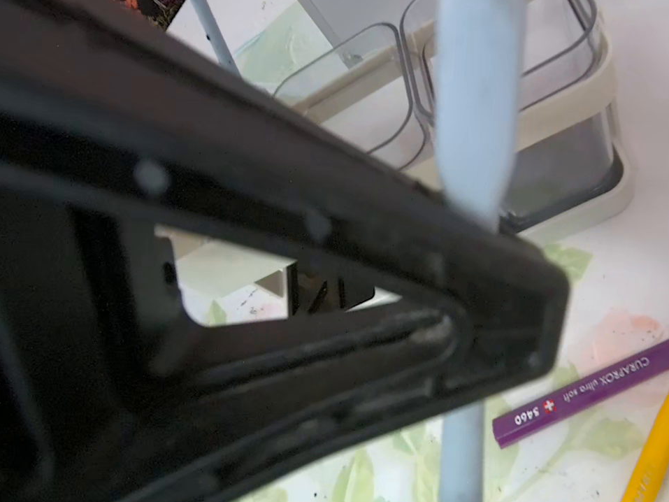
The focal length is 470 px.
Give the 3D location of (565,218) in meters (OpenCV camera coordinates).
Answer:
(0.127, -0.017, 0.236)

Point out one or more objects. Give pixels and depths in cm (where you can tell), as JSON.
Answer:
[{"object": "pale blue-grey toothbrush", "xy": [456, 482], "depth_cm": 7.9}, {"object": "toothbrush holder", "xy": [601, 121]}]

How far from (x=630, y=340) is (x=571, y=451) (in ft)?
0.19

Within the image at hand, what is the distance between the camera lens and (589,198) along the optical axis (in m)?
0.23

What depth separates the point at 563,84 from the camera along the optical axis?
0.17 metres

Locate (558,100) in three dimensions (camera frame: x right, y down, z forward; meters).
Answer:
(0.087, -0.055, 0.170)

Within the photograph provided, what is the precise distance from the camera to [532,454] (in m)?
0.21

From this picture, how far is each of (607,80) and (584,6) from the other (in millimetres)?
30

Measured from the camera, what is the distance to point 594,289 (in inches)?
8.84

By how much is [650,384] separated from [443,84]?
7.87 inches

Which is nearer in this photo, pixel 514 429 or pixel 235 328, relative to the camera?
pixel 235 328

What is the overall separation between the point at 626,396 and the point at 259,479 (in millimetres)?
202

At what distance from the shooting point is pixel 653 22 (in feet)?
0.86

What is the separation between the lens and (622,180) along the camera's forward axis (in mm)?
218

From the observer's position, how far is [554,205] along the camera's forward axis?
0.24 metres

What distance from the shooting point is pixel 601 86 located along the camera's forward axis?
0.546ft
